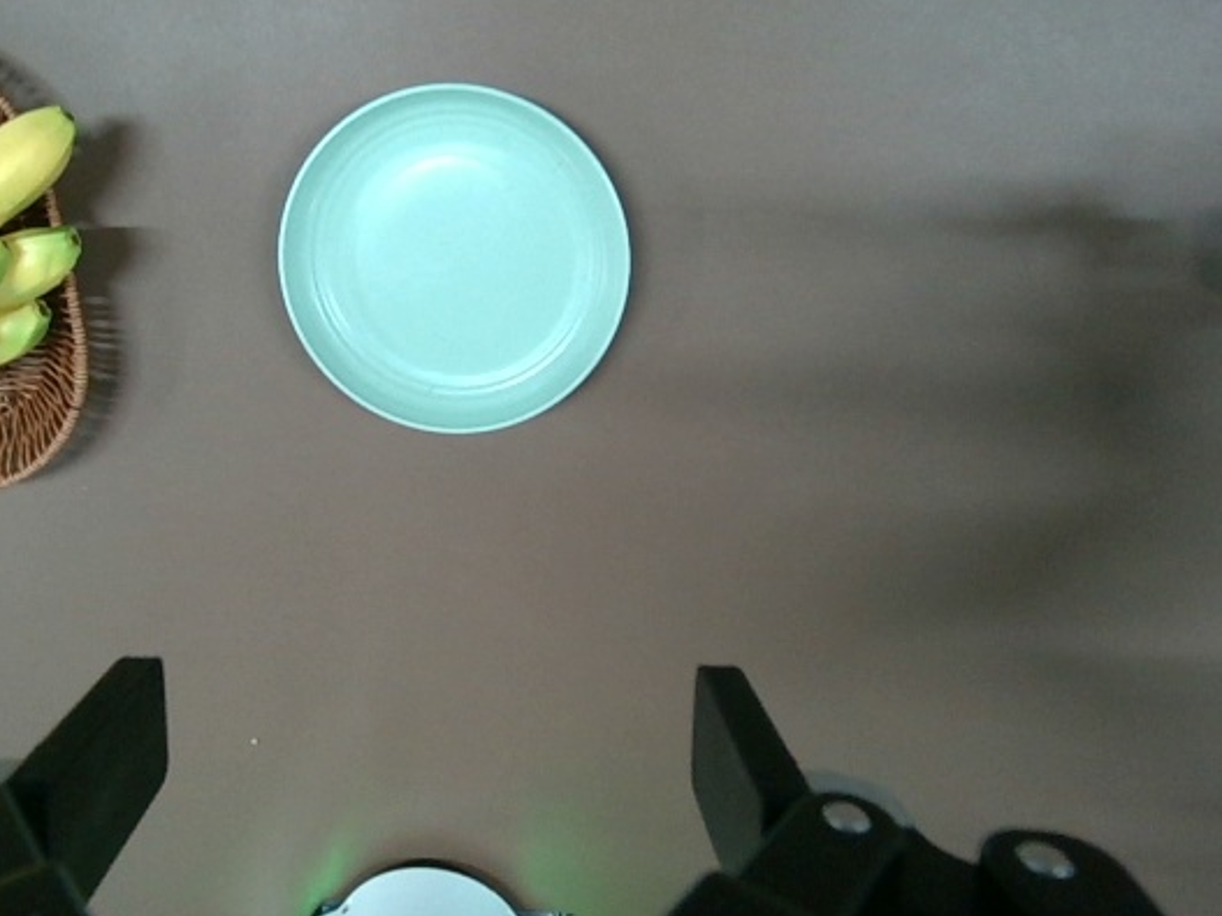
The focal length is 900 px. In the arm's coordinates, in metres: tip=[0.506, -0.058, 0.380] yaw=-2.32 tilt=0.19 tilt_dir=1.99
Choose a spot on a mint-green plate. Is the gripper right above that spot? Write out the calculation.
Mint-green plate: pixel (451, 233)
Going straight down, the gripper lands at: (516, 313)
Gap right in the picture ≈ -0.037 m
Gap up in the picture ≈ 0.047 m
Picture right, in the arm's axes = (cos(yaw), sin(yaw)) = (cos(-2.32), sin(-2.32)) = (-0.681, -0.732)
Picture up, in the arm's axes = (-sin(yaw), cos(yaw)) = (0.732, -0.681)
Move = gap right × picture right + gap up × picture up = -0.037 × (-0.681, -0.732) + 0.047 × (0.732, -0.681) = (0.060, -0.005) m
Target = tip + move = (0.506, -0.058) + (0.060, -0.005) = (0.566, -0.063) m
Length of the move = √(0.060² + (-0.005)²) = 0.060 m
Lined up (within 0.02 m)? 0.060 ≥ 0.02, so no
